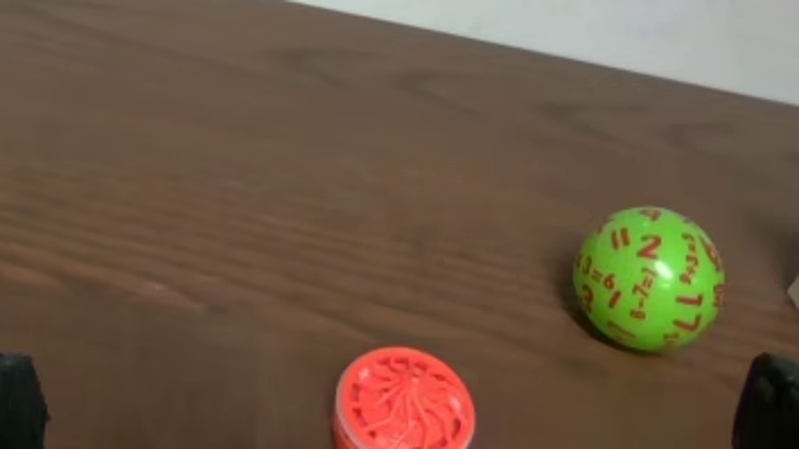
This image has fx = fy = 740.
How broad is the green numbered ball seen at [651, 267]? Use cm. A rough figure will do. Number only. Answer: 6
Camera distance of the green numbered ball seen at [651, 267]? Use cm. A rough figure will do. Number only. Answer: 32
